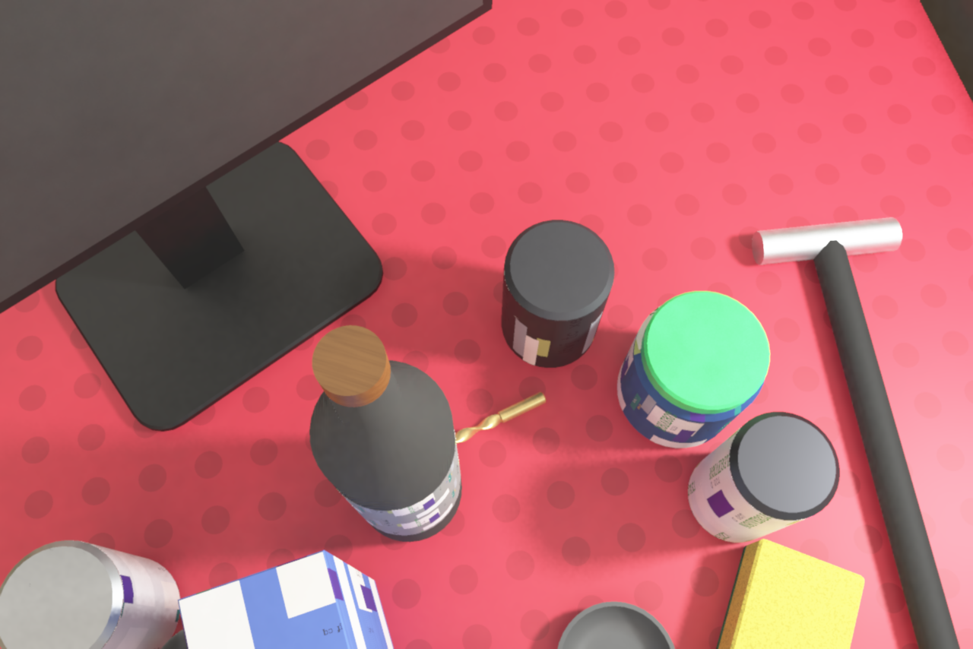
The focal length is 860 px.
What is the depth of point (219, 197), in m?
0.70
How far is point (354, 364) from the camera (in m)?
0.35
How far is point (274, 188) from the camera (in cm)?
70.6
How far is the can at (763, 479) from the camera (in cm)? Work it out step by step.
Physical size ~ 6.3 cm
Edge pixels: (742, 426), (782, 527)
Size in the image = sqrt((782 - 742)**2 + (527 - 426)**2) = 109 px
Distance from the camera = focal length * physical size / size in the image = 860 * 6.3 / 109 = 49.7 cm
